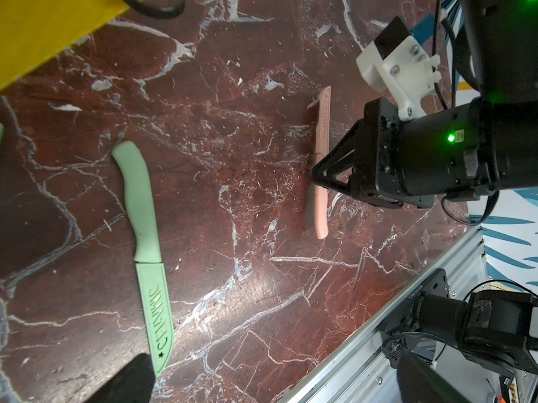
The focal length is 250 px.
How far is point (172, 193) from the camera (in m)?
0.210
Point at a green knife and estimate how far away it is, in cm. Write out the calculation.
Position in the image: (127, 155)
Endpoints: (126, 141), (168, 360)
Size in pixels = √((168 − 126)² + (360 − 141)²) = 223 px
Actual size ≈ 16.3 cm
Distance from the camera = focal length × actual size / size in pixels = 250 × 16.3 / 223 = 18.3 cm
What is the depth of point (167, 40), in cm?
20.8
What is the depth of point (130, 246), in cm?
19.3
